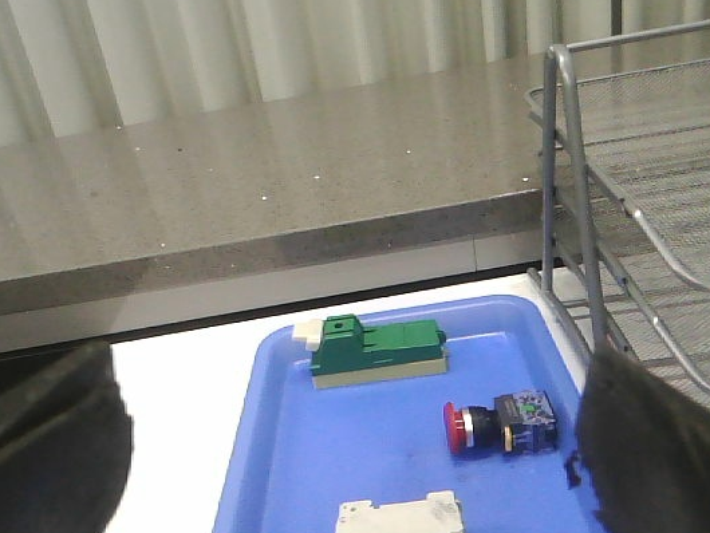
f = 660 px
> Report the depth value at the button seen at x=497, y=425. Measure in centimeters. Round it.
47
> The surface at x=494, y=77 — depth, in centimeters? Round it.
112
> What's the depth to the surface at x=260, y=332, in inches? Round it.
27
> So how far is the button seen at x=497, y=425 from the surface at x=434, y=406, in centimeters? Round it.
7
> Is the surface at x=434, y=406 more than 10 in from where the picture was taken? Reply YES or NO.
YES
